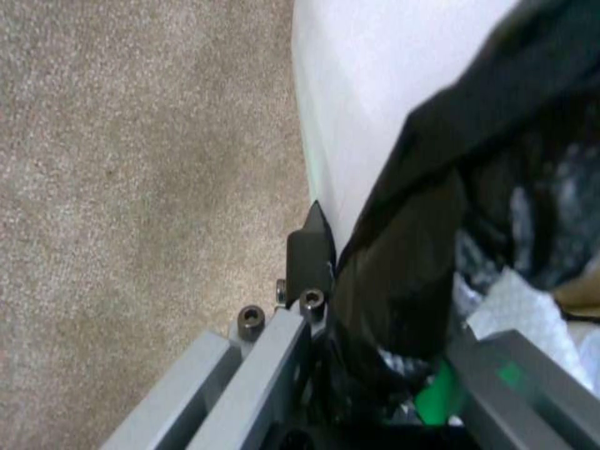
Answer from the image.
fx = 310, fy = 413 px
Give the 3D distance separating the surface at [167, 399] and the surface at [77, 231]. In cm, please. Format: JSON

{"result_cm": 23.6}

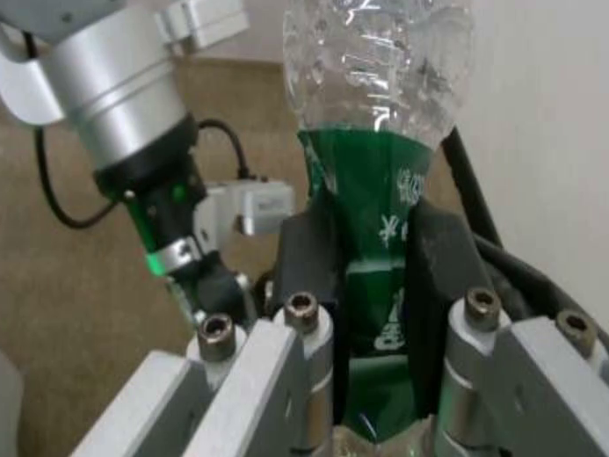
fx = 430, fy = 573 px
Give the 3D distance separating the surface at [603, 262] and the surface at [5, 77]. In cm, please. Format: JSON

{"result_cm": 63.5}

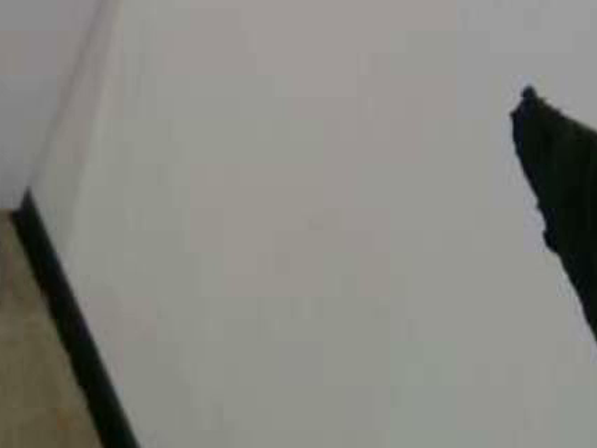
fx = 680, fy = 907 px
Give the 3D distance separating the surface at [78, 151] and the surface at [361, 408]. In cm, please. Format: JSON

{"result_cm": 51.8}

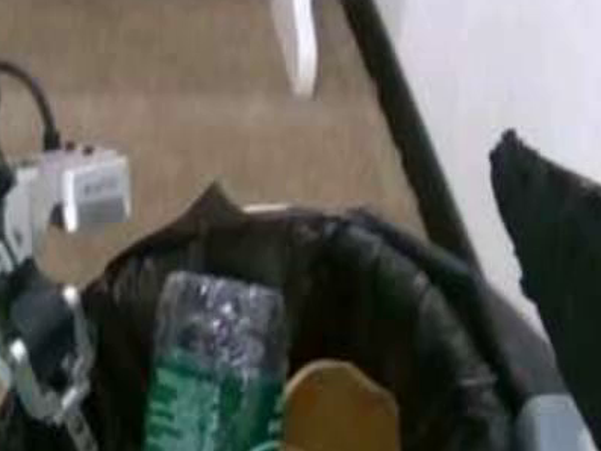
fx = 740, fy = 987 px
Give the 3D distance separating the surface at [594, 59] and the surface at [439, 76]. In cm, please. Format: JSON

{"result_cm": 22.9}

